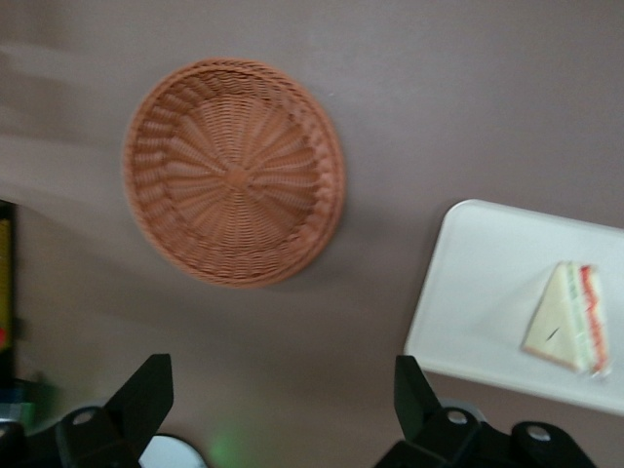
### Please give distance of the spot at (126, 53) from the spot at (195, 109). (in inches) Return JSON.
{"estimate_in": 4.9}

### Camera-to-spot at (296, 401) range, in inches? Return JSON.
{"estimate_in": 24.8}

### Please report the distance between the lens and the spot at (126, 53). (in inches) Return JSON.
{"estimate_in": 20.0}

